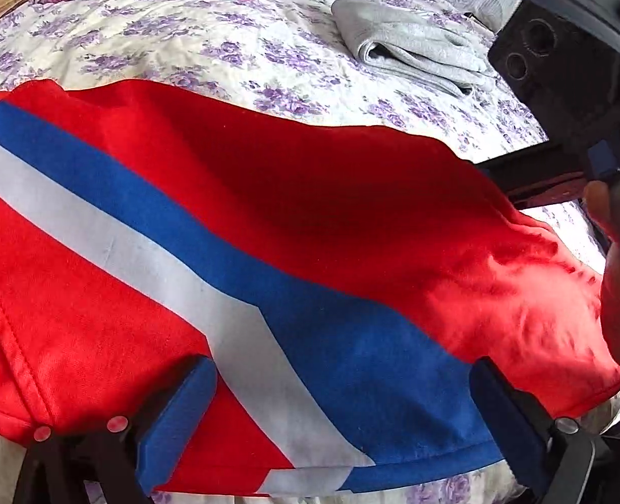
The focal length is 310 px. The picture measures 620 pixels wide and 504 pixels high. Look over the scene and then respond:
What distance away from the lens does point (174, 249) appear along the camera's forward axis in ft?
0.355

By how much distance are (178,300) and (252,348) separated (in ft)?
0.109

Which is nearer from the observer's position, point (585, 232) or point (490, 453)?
point (490, 453)

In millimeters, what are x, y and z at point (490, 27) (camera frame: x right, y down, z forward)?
(478, -653, 593)

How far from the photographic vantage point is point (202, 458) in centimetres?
8.4

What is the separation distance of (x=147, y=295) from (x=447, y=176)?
0.421ft

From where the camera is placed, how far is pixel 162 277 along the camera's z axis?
0.334ft

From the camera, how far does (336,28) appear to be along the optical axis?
0.389 meters

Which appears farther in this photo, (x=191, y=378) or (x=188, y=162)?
(x=188, y=162)

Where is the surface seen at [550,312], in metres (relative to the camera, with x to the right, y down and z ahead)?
(0.184, 0.044, 0.183)

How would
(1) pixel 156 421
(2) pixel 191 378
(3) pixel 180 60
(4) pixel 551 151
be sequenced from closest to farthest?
(1) pixel 156 421 < (2) pixel 191 378 < (4) pixel 551 151 < (3) pixel 180 60

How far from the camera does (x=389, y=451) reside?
0.102 metres

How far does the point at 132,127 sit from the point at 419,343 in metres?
0.162

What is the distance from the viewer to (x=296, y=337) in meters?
0.120

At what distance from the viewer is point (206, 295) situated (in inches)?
4.43

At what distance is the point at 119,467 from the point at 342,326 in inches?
3.90

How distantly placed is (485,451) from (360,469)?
6.8 centimetres

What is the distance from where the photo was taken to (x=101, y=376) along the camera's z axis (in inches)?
3.07

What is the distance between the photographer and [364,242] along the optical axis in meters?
0.142

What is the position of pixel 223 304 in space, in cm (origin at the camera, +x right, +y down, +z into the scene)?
(-3.3, 2.0, 11.5)

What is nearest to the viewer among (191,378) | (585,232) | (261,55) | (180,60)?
(191,378)

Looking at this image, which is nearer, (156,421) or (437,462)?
(156,421)

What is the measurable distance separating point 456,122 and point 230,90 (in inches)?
10.63
